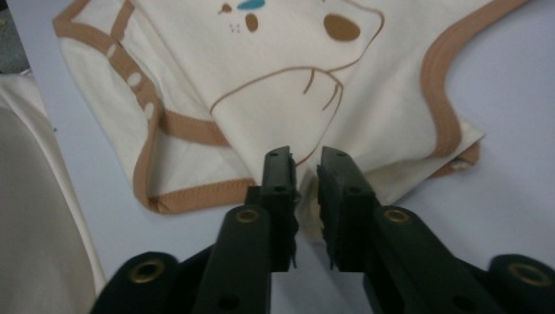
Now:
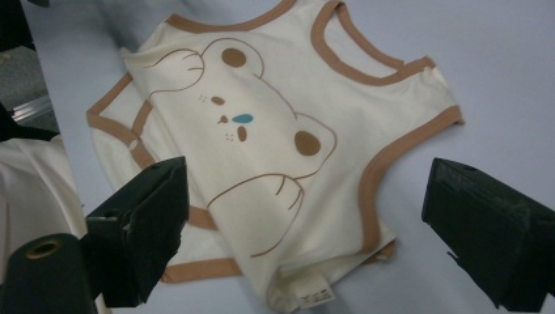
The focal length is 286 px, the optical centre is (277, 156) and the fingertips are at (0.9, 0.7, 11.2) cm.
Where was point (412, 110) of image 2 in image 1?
out of view
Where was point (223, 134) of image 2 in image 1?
[226, 25]
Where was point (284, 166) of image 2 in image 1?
[312, 57]
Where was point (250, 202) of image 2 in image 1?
[269, 103]
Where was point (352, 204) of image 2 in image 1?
[414, 95]
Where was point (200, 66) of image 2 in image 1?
out of view
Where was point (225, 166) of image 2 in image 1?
[231, 62]
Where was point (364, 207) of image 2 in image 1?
[432, 98]
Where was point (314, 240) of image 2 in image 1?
[365, 141]
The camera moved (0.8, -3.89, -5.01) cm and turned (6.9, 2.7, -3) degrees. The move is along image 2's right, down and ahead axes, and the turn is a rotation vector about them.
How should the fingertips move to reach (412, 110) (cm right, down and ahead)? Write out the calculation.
Match in image 1: out of view, so can't triangulate
Depth ~ 22.5 cm
Right of the camera = (x - centre x) * depth / focal length = (412 - 277) * 22.5 / 286 = 10.6 cm
Down from the camera = (y - centre y) * depth / focal length = (110 - 156) * 22.5 / 286 = -3.6 cm
From the fingertips = (right, down, depth) - fingertips = (10.6, -3.6, 22.5) - (0.9, 0.7, 11.2) = (9.7, -4.3, 11.3) cm
Between the fingers? no
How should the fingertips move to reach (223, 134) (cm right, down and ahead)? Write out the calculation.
Match in image 1: (226, 25)
Lens distortion: small
Without the rotation = (226, 25) rotated by (-6.9, -2.7, 3) degrees = (220, 61)
Shift in y = 61 - 134 = -73 px
Pixels from centre = 61 - 156 = -95 px
Depth = (focal length * move down - pixels from centre * move ahead) / shift = (286 * (-3.89) - (-95) * (-5.01)) / (-73) = (-1112.54 - 475.95) / (-73) = -1588.49 / (-73) = 21.8 cm
Right of the camera = (x - centre x) * depth / focal length = (223 - 277) * 21.8 / 286 = -4.1 cm
Down from the camera = (y - centre y) * depth / focal length = (134 - 156) * 21.8 / 286 = -1.7 cm
From the fingertips = (right, down, depth) - fingertips = (-4.1, -1.7, 21.8) - (0.9, 0.7, 11.2) = (-5.0, -2.4, 10.6) cm
Between the fingers? no
